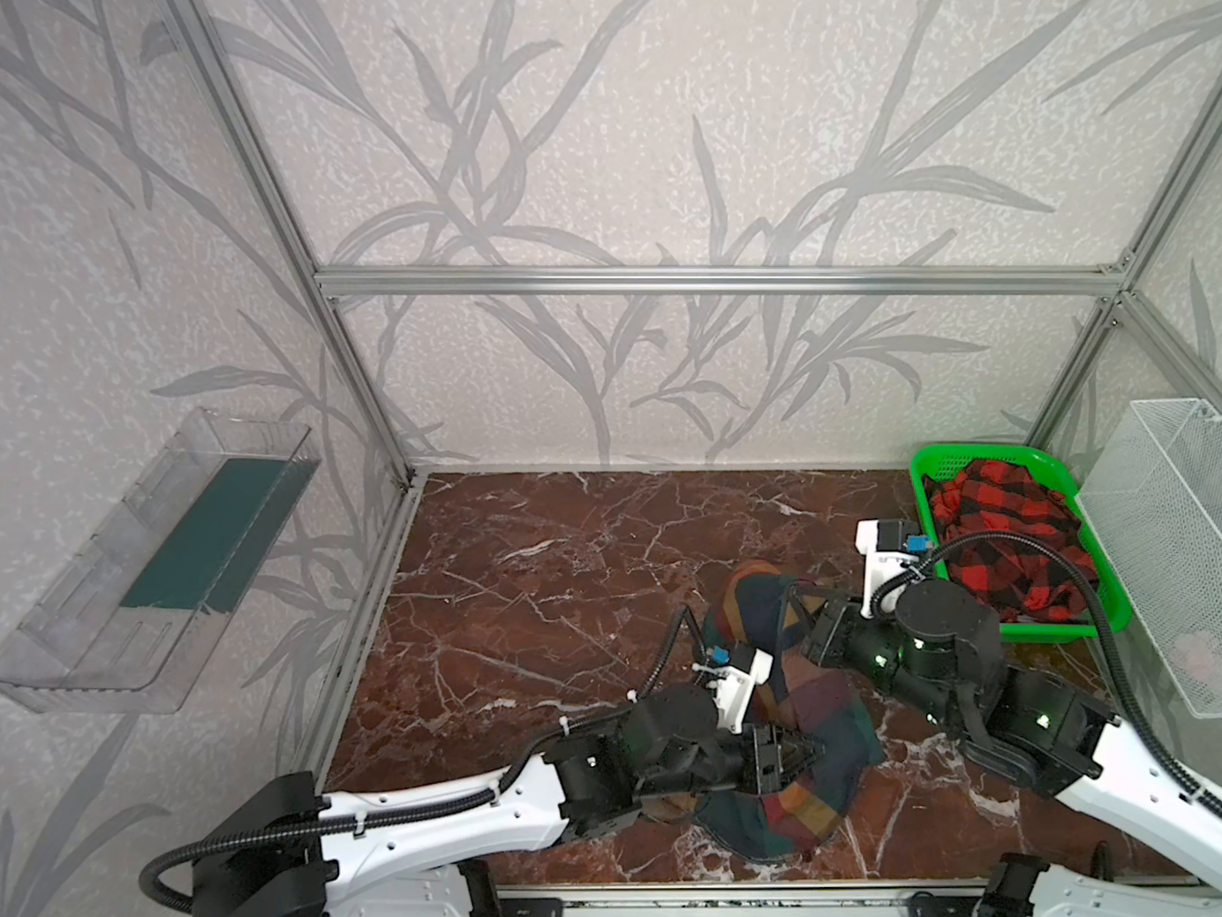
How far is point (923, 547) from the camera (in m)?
0.576
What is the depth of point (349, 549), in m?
1.114
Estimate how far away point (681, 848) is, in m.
0.820
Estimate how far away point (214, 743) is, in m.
0.798
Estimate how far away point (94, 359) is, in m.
0.632
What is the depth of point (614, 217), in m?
0.924
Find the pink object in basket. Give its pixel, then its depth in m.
(1198, 653), 0.756 m
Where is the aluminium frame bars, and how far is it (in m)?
(1135, 322), 0.970 m
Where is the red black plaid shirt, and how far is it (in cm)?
(969, 501), 110.4 cm
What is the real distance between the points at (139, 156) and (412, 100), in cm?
30.0
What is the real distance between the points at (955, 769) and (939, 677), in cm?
47.7
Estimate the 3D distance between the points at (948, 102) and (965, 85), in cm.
2.4
